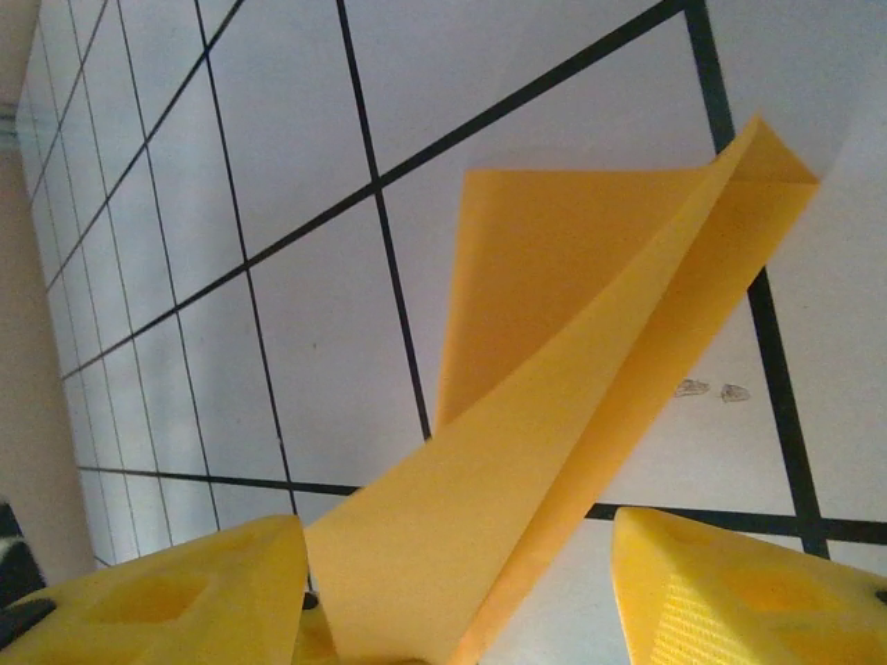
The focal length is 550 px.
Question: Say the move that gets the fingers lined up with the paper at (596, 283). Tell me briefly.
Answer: Shift it 3 centimetres right and 3 centimetres up.

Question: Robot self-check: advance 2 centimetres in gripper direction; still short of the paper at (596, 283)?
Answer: Yes.

